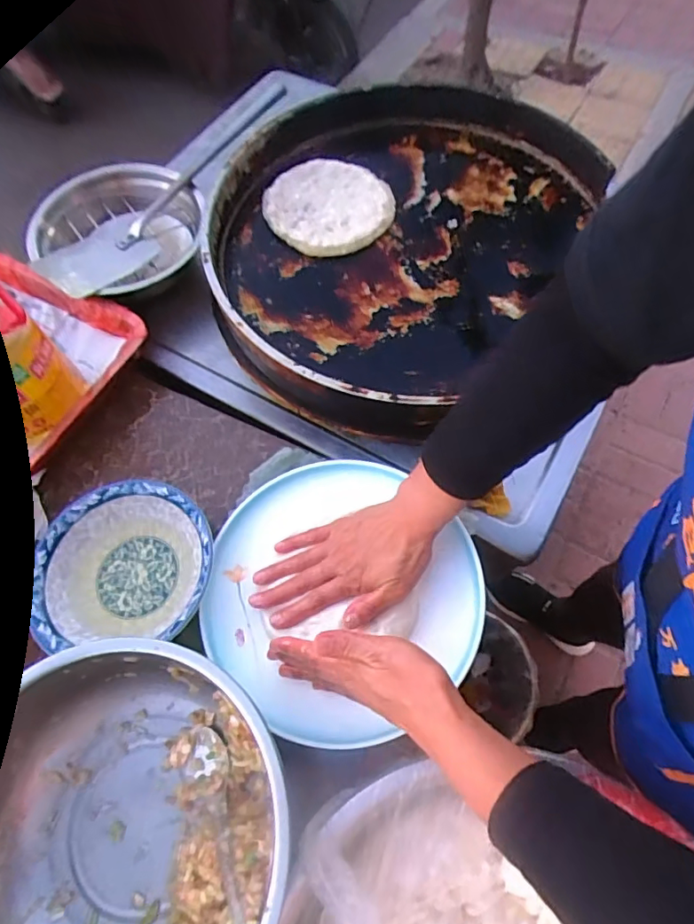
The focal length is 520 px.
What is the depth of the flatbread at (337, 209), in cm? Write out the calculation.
Endpoints: (261, 208), (395, 208)
Physical size: about 18.6 cm
Size in the image = 395 - 261 = 134 px
Depth = focal length * physical size / size in the image = 520 * 18.6 / 134 = 72.2 cm
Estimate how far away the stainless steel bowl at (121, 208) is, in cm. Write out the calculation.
Endpoints: (26, 230), (199, 229)
Physical size: about 22.8 cm
Size in the image = sqrt((199 - 26)^2 + (230 - 229)^2) = 173 px
Depth = focal length * physical size / size in the image = 520 * 22.8 / 173 = 68.5 cm
